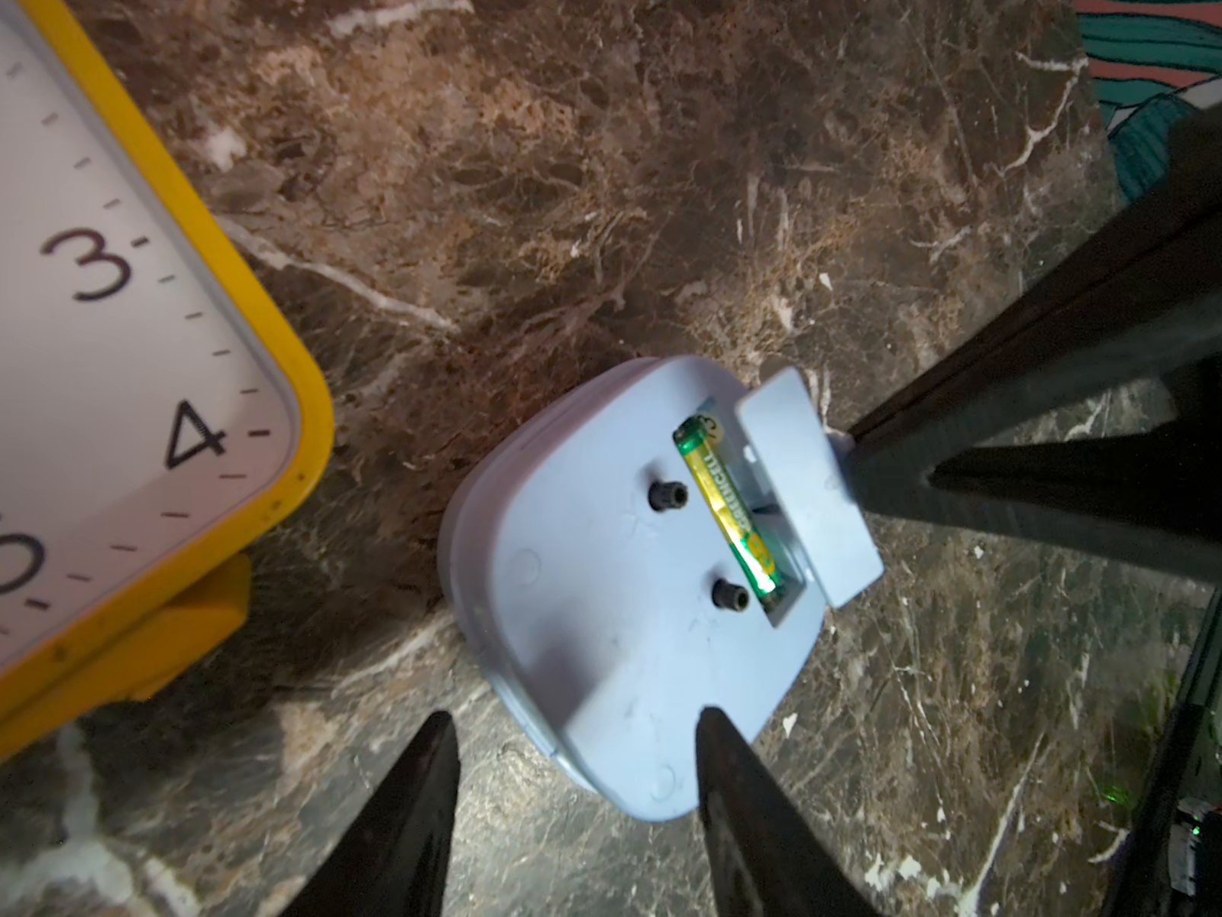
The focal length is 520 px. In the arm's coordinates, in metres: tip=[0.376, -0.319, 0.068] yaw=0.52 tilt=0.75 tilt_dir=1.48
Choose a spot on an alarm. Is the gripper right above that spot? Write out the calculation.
Alarm: at (615, 634)
Where the gripper would land: (549, 717)
Error right in the picture ≈ 0.016 m
Error up in the picture ≈ 0.013 m
Picture right, in the arm's axes = (cos(yaw), sin(yaw)) = (cos(0.52), sin(0.52)) = (0.868, 0.497)
Picture up, in the arm's axes = (-sin(yaw), cos(yaw)) = (-0.497, 0.868)
Move = error right * picture right + error up * picture up = 0.016 * (0.868, 0.497) + 0.013 * (-0.497, 0.868) = (0.007, 0.019) m
New position = tip + move = (0.376, -0.319) + (0.007, 0.019) = (0.383, -0.300) m
Distance to move = sqrt(0.007^2 + 0.019^2) = 0.02025 m
Lined up (within 0.02 m)? 0.02025 >= 0.02, so no
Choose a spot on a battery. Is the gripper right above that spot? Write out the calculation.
Battery: at (726, 500)
Where the gripper would land: (549, 717)
Error right in the picture ≈ 0.047 m
Error up in the picture ≈ 0.041 m
Picture right, in the arm's axes = (cos(yaw), sin(yaw)) = (cos(0.52), sin(0.52)) = (0.868, 0.497)
Picture up, in the arm's axes = (-sin(yaw), cos(yaw)) = (-0.497, 0.868)
Move = error right * picture right + error up * picture up = 0.047 * (0.868, 0.497) + 0.041 * (-0.497, 0.868) = (0.020, 0.059) m
New position = tip + move = (0.376, -0.319) + (0.020, 0.059) = (0.396, -0.260) m
Distance to move = sqrt(0.020^2 + 0.059^2) = 0.062 m
Lined up (within 0.02 m)? 0.062 >= 0.02, so no
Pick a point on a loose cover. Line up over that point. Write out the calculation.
Loose cover: at (806, 483)
Where the gripper would land: (549, 717)
Error right in the picture ≈ 0.056 m
Error up in the picture ≈ 0.044 m
Picture right, in the arm's axes = (cos(yaw), sin(yaw)) = (cos(0.52), sin(0.52)) = (0.868, 0.497)
Picture up, in the arm's axes = (-sin(yaw), cos(yaw)) = (-0.497, 0.868)
Move = error right * picture right + error up * picture up = 0.056 * (0.868, 0.497) + 0.044 * (-0.497, 0.868) = (0.027, 0.066) m
New position = tip + move = (0.376, -0.319) + (0.027, 0.066) = (0.403, -0.253) m
Distance to move = sqrt(0.027^2 + 0.066^2) = 0.071 m
Lined up before moving (within 0.02 m)? 0.071 >= 0.02, so no
